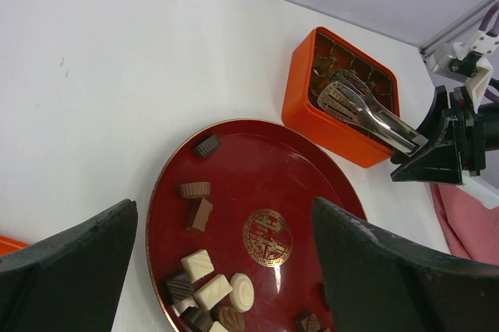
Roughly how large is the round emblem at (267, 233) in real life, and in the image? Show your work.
Actual size ≈ 6.8 cm
Edges: (267, 209), (267, 265)
Size in the image = 265 - 209 = 56 px
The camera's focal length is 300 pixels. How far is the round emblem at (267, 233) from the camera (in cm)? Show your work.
Depth = focal length × actual size / size in the image = 300 × 6.8 / 56 = 36.4 cm
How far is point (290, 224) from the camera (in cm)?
38.4
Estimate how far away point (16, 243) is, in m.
0.255
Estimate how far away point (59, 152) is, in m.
0.302
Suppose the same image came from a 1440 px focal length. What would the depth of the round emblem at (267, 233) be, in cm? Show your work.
Depth = focal length × actual size / size in the image = 1440 × 6.8 / 56 = 174.9 cm
